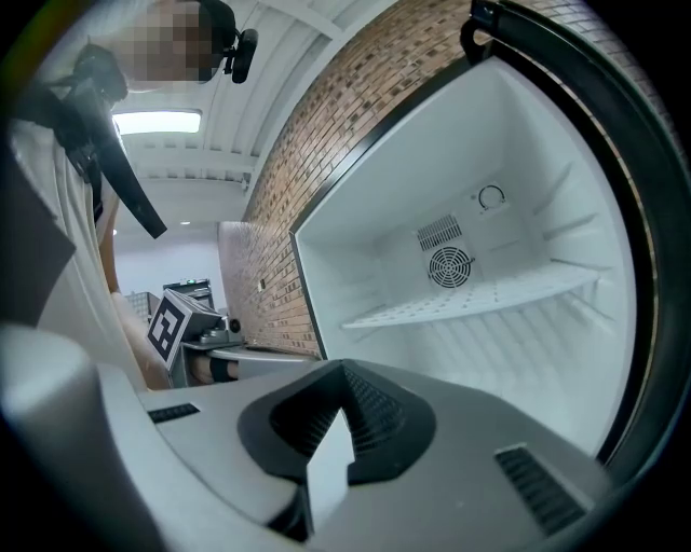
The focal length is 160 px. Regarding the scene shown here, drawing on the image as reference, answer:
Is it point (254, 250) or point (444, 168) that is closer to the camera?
point (444, 168)

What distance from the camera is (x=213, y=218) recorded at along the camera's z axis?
5.709ft

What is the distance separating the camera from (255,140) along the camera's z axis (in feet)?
3.90

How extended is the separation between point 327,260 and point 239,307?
3.11m

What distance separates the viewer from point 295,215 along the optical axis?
3.094ft

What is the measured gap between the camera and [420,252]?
33.3 centimetres

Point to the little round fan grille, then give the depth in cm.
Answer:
[450,267], 28.4 cm

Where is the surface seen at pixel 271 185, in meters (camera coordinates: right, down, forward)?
(-0.595, -0.728, 1.157)

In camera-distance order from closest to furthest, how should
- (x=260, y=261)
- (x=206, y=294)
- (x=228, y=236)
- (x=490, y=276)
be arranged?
(x=490, y=276) → (x=260, y=261) → (x=228, y=236) → (x=206, y=294)

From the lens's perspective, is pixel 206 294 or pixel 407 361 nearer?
pixel 407 361

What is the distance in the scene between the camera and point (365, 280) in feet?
1.25

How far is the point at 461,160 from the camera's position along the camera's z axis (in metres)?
0.17

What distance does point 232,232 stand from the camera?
7.820 feet

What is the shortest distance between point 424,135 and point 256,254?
176.4 cm

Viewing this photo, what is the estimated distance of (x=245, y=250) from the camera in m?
1.88

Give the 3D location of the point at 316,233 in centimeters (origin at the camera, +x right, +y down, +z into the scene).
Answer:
(-5.6, -8.4, 31.2)

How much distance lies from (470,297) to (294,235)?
317 mm

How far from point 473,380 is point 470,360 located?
4.8 centimetres
